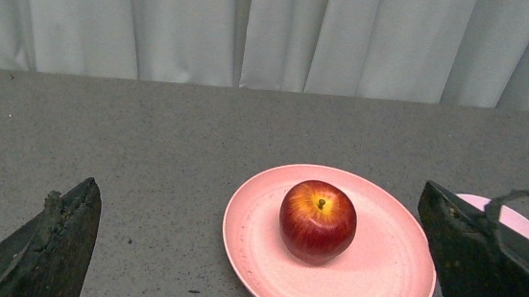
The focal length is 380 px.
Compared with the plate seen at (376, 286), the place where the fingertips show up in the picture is higher.
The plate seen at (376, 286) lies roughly 36.0 centimeters from the fingertips.
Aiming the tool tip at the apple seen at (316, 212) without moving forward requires 8.6 centimeters right and 20.5 centimeters down.
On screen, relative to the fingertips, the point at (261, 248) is lower.
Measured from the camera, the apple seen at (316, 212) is 38.6 centimeters away.
